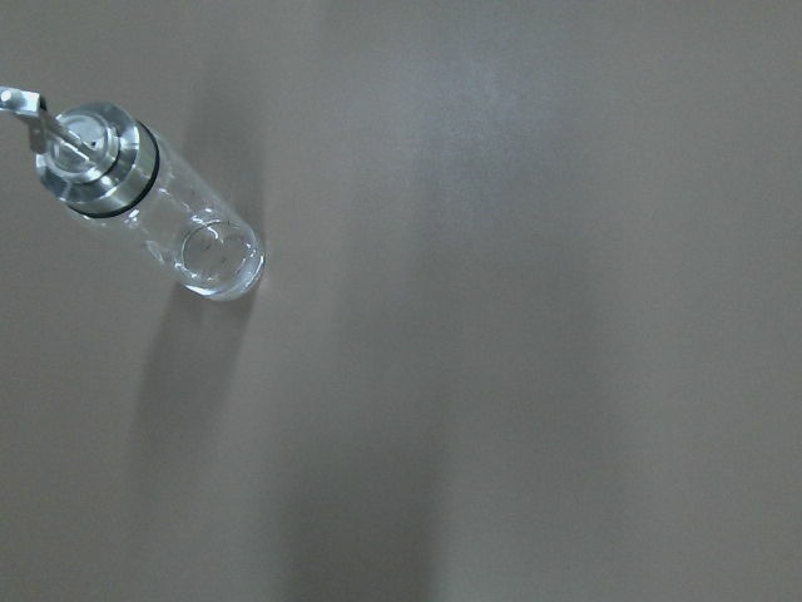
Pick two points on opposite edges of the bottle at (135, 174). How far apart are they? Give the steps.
Physical size: about 5.4 cm
Edge pixels: (97, 230), (161, 138)
Size in the image = sqrt((161 - 97)^2 + (230 - 138)^2) = 112 px
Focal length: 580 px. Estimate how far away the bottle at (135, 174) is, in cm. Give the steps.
Depth = focal length * physical size / size in the image = 580 * 5.4 / 112 = 28.0 cm
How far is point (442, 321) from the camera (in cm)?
40.1
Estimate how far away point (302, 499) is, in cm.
38.1
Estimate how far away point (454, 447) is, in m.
0.382
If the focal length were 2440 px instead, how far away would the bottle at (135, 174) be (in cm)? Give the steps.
Depth = focal length * physical size / size in the image = 2440 * 5.4 / 112 = 117.6 cm
